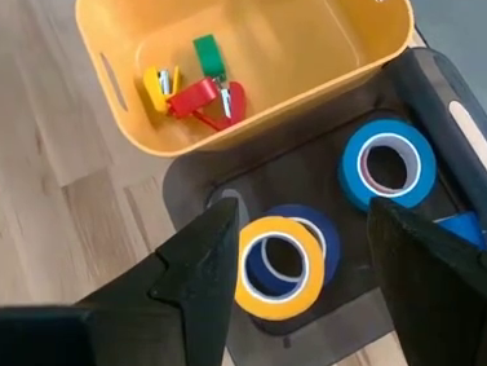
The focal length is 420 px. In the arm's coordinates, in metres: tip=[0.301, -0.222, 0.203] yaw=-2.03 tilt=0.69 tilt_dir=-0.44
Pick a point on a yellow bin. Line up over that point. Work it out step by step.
Yellow bin: at (297, 0)
Spot straight below the gripper: (289, 255)
Gap right in the image ≈ 0.009 m
Gap up in the image ≈ 0.212 m
Image right, in the arm's axes = (cos(yaw), sin(yaw)) = (cos(-2.03), sin(-2.03)) = (-0.443, -0.896)
Image up, in the arm's axes = (-sin(yaw), cos(yaw)) = (0.896, -0.443)
Move = gap right × image right + gap up × image up = 0.009 × (-0.443, -0.896) + 0.212 × (0.896, -0.443) = (0.186, -0.102) m
Goal = tip + move = (0.301, -0.222) + (0.186, -0.102) = (0.487, -0.324) m
Length of the move = √(0.186² + (-0.102)²) = 0.212 m
Already lined up (within 0.02 m)? 0.212 ≥ 0.02, so no
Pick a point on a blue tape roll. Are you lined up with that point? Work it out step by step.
Blue tape roll: at (389, 133)
Spot straight below the gripper: (289, 255)
Gap right in the image ≈ 0.067 m
Gap up in the image ≈ 0.077 m
Image right, in the arm's axes = (cos(yaw), sin(yaw)) = (cos(-2.03), sin(-2.03)) = (-0.443, -0.896)
Image up, in the arm's axes = (-sin(yaw), cos(yaw)) = (0.896, -0.443)
Move = gap right × image right + gap up × image up = 0.067 × (-0.443, -0.896) + 0.077 × (0.896, -0.443) = (0.039, -0.094) m
Goal = tip + move = (0.301, -0.222) + (0.039, -0.094) = (0.340, -0.316) m
Length of the move = √(0.039² + (-0.094)²) = 0.102 m
Lined up (within 0.02 m)? 0.102 ≥ 0.02, so no
